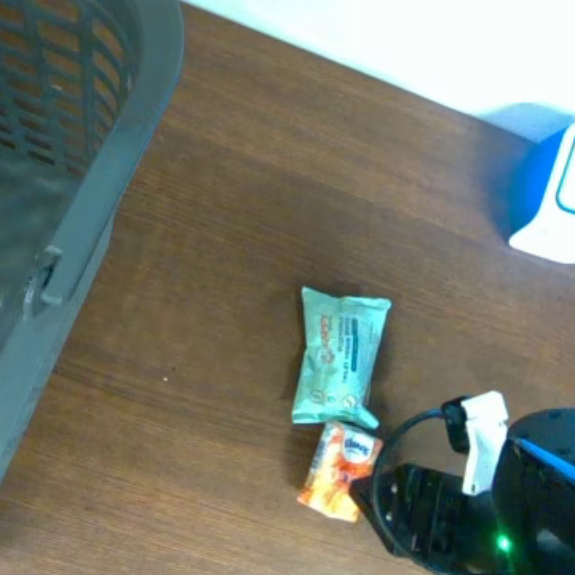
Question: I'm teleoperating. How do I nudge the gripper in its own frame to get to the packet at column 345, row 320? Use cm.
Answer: Go 9.7 centimeters right, 17.0 centimeters down and 35.8 centimeters forward.

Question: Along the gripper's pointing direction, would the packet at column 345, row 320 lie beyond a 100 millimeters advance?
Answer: yes

